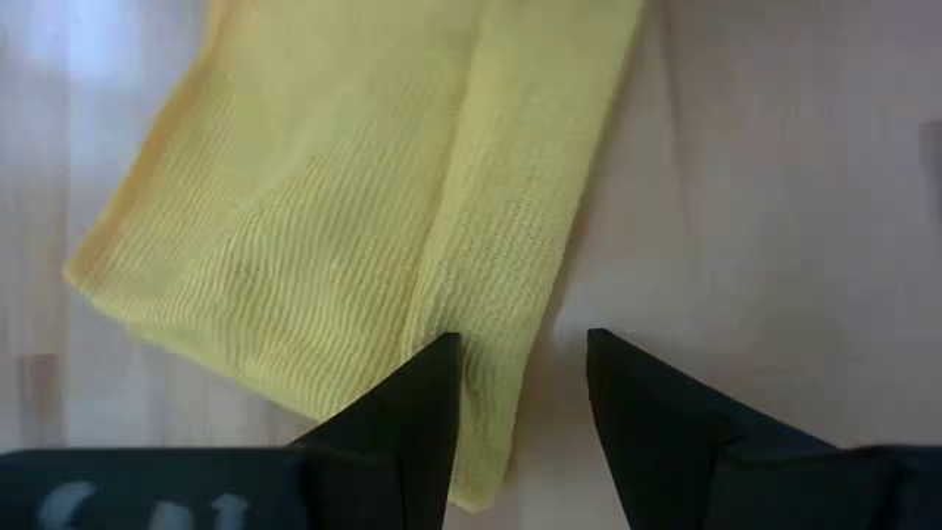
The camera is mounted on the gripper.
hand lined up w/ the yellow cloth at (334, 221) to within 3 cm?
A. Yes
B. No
B

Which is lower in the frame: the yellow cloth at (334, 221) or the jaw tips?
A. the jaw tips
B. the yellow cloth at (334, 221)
A

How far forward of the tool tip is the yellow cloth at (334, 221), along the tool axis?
19 mm

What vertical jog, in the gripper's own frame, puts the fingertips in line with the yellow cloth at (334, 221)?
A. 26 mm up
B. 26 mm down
A

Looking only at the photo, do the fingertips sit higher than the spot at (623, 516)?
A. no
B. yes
B

